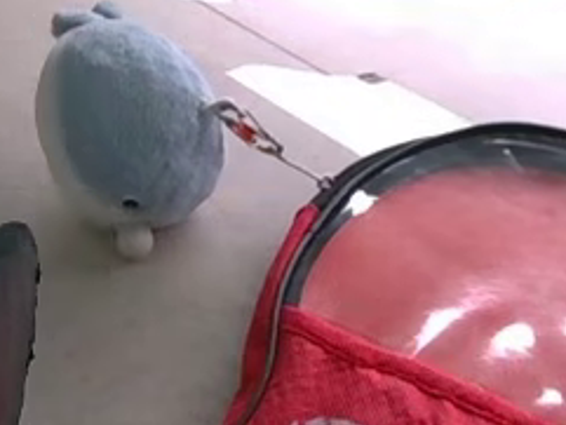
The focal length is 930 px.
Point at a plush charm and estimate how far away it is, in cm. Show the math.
Pixel: (127, 123)
Edges: (50, 51), (201, 203)
Size in the image = sqrt((201 - 50)^2 + (203 - 51)^2) = 214 px
True size: about 7.4 cm
Depth = focal length * true size / size in the image = 930 * 7.4 / 214 = 32.2 cm
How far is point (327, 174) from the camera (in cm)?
35.6
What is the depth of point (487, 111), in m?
0.411
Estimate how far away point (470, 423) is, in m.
0.240
